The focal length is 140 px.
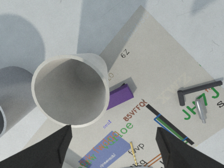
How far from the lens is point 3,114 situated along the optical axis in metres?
0.17

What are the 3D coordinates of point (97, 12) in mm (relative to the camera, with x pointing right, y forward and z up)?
(-21, 197, 101)

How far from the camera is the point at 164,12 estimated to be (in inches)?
7.54

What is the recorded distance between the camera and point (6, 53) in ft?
0.74

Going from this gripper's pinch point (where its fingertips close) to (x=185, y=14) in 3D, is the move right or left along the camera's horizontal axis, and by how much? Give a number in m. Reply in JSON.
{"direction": "right", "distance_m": 0.100}

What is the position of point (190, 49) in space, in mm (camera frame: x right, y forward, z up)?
(117, 206, 51)

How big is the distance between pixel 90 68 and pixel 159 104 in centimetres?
13.2

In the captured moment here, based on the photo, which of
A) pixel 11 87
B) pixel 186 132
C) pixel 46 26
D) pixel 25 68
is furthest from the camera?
pixel 186 132

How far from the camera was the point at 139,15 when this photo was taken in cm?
19.4

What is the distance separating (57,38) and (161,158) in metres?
0.29

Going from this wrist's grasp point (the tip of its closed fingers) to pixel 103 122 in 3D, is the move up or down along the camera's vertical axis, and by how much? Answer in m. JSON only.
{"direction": "down", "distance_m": 0.030}

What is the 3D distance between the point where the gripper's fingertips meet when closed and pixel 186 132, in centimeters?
19.7

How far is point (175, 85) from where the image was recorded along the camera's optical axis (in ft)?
0.74

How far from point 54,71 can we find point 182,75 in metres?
0.19

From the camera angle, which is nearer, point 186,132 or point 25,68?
point 25,68

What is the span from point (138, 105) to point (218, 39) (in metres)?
0.15

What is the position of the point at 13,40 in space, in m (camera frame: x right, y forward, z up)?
(-0.155, 0.217, 0.068)

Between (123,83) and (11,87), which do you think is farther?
(123,83)

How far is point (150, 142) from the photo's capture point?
0.881ft

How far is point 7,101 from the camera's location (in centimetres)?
17.3

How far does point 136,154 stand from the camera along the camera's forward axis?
281 mm

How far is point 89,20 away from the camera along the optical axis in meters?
0.20

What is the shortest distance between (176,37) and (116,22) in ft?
0.30

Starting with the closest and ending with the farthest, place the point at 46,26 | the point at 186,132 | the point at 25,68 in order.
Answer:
the point at 46,26 < the point at 25,68 < the point at 186,132

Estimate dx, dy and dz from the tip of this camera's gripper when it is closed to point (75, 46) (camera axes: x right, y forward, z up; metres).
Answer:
(-0.058, 0.093, 0.101)

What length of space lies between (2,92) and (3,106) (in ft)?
0.06
